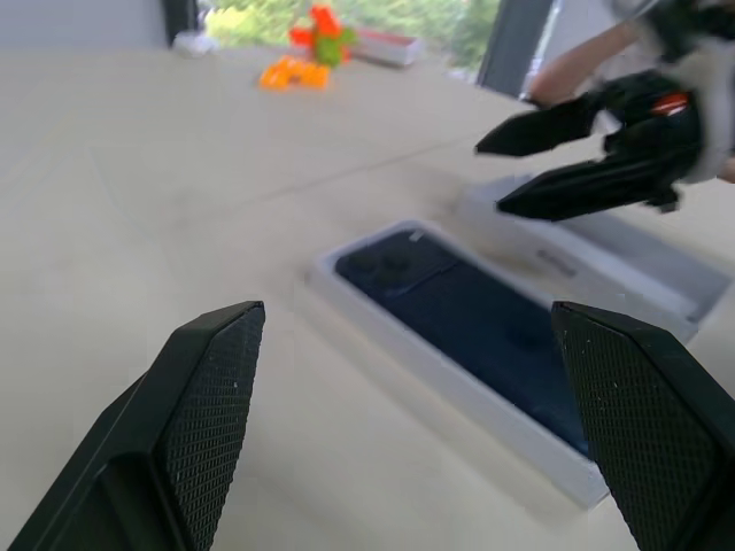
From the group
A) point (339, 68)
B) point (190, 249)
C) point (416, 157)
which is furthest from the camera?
point (339, 68)

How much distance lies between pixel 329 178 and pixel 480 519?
26.9cm

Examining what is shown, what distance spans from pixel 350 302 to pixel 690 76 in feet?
0.67

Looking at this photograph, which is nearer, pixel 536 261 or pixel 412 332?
pixel 412 332

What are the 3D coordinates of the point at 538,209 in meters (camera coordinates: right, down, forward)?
(0.091, -0.035, 0.236)

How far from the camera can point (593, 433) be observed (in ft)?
0.27

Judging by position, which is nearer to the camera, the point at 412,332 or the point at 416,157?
the point at 412,332

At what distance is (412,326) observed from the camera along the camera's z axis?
0.21 m

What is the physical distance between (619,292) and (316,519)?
0.785 ft

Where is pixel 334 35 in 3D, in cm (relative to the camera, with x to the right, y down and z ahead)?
(-3.9, -31.2, 58.1)

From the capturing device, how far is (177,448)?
2.39 inches

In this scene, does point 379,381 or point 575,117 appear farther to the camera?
point 575,117

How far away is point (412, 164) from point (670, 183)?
0.22m

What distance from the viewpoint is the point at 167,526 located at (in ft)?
0.20

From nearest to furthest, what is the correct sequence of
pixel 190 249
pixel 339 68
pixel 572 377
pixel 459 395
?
pixel 572 377, pixel 459 395, pixel 190 249, pixel 339 68

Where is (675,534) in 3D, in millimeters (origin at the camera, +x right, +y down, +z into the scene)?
(44, 37, 62)

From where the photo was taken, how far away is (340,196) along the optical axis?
0.34m

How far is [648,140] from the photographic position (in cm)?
22.4

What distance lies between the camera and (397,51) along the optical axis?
2.166 feet

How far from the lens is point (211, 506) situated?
0.07m

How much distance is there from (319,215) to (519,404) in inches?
7.24

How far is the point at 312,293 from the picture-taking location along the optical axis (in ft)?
0.79
